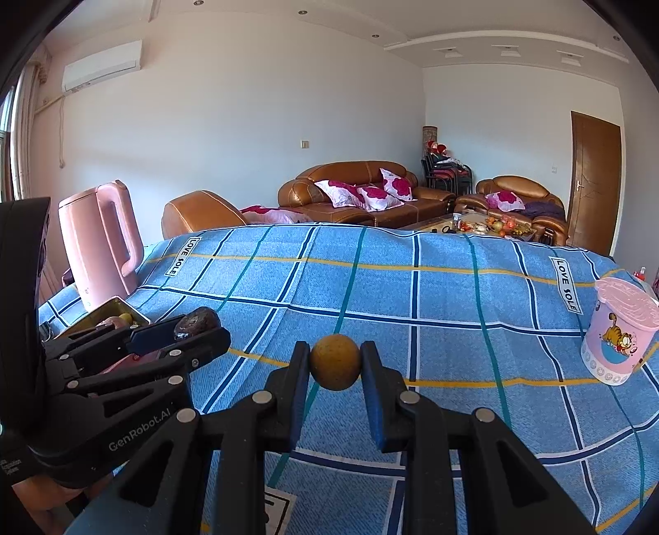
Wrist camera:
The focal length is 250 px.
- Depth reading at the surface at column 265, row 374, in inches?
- approximately 8.2 inches
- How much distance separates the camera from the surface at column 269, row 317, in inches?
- approximately 10.9 inches
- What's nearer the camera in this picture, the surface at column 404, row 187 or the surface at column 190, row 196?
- the surface at column 190, row 196
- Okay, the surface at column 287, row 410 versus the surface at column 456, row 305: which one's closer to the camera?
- the surface at column 287, row 410
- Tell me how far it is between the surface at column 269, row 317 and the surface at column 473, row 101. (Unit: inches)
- approximately 177.4 inches
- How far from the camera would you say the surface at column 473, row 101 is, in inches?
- approximately 109.1 inches
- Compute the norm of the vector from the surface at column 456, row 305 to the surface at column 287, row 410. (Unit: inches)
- approximately 9.5 inches
